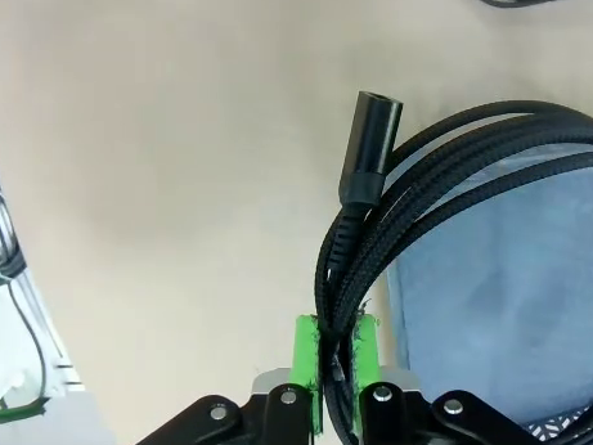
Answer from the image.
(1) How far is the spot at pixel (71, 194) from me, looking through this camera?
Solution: Somewhere near 33.7 centimetres.
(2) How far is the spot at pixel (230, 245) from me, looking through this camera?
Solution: Somewhere near 34.3 centimetres.
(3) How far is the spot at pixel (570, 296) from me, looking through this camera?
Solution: Somewhere near 33.9 centimetres.
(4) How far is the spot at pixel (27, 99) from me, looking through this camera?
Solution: Somewhere near 31.3 centimetres.
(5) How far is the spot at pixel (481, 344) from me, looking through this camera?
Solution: Somewhere near 35.9 centimetres.
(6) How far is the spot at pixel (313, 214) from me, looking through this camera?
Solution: Somewhere near 33.1 centimetres.
